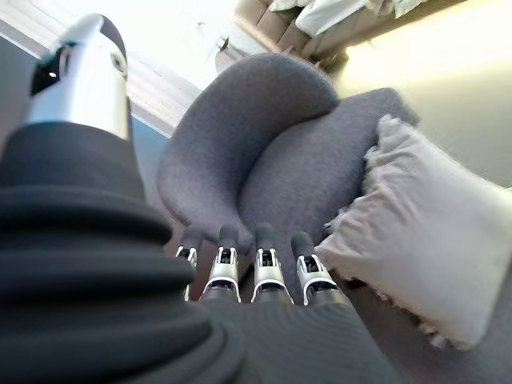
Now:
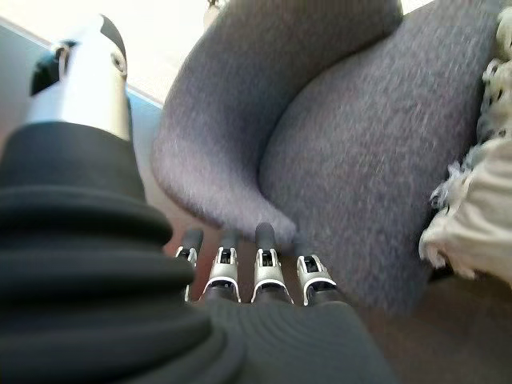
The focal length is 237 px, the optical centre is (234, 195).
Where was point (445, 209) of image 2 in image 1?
[331, 234]
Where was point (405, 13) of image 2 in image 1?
[341, 98]
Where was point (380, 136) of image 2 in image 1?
[304, 184]
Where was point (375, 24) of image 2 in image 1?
[321, 104]
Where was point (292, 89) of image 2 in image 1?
[269, 134]
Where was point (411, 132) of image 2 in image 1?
[318, 184]
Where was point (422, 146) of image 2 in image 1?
[322, 194]
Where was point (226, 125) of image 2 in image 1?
[216, 156]
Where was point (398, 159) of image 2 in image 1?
[309, 200]
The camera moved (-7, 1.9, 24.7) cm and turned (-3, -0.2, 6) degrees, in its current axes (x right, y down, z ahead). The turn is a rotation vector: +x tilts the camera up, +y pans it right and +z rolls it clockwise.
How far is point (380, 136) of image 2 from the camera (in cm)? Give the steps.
In image 1: (304, 184)
Lens distortion: small
With the camera's turn undone = (304, 184) rotated by (3, 0.2, -6) degrees = (303, 164)
Parallax in x = 303 - 380 = -77 px
Pixels from centre = 303 - 234 = 69 px
Depth = (focal length × move right - pixels from centre × move ahead) / parallax = (237 × (-7) - 69 × 24.7) / (-77) = (-1659 - 1704.3) / (-77) = -3363.3 / (-77) = 43.7 cm
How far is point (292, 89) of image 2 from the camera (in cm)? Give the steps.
In image 1: (269, 134)
Lens distortion: small
With the camera's turn undone = (269, 134) rotated by (3, 0.2, -6) degrees = (263, 117)
Parallax in x = 263 - 292 = -29 px
Pixels from centre = 263 - 234 = 29 px
Depth = (focal length × move right - pixels from centre × move ahead) / parallax = (237 × (-7) - 29 × 24.7) / (-29) = (-1659 - 716.3) / (-29) = -2375.3 / (-29) = 81.9 cm
